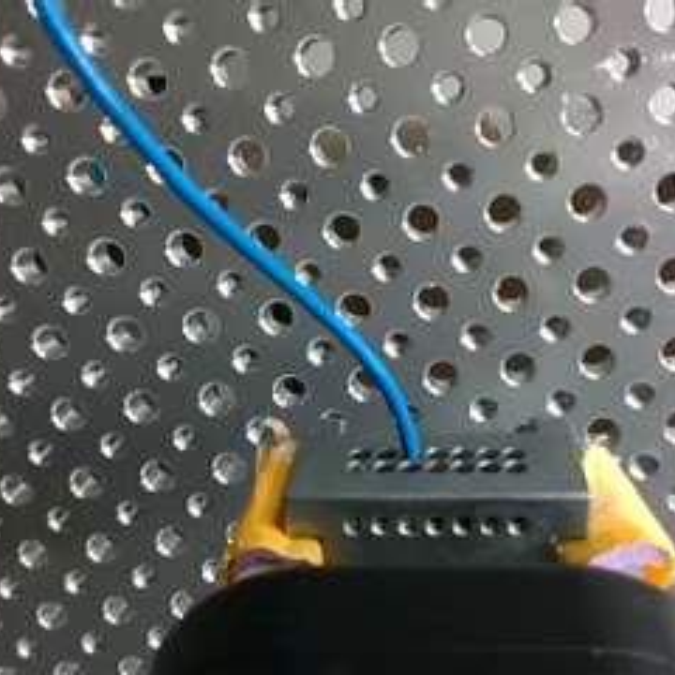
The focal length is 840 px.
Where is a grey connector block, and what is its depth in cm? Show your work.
Position in the image: (479, 504)
Edge pixels: (287, 504), (585, 492)
Size in pixels = sqrt((585 - 287)^2 + (504 - 492)^2) = 298 px
Actual size ≈ 4.2 cm
Distance = focal length * actual size / size in pixels = 840 * 4.2 / 298 = 11.8 cm
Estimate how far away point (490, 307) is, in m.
0.213
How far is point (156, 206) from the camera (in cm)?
20.9
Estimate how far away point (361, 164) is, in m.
0.204
